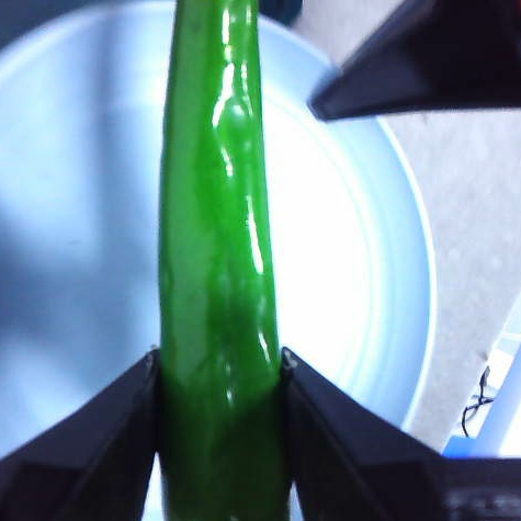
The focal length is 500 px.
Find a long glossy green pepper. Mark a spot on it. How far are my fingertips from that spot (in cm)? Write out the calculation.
Where the fingertips would meet: pixel (220, 364), depth ≈ 13.3 cm
Long glossy green pepper: pixel (224, 466), depth ≈ 11.2 cm
Forward = object depth − fingertip depth = 11.2 − 13.3 = -2.1 cm
Right of the fingertips ≈ 0.1 cm
Down from the fingertips ≈ 1.9 cm
Total distance = √(forward² + right² + down²) = √((-2.1)² + 0.1² + 1.9²) = 2.8 cm
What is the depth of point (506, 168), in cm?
35.9
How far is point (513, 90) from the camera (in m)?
0.161
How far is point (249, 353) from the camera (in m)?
0.113
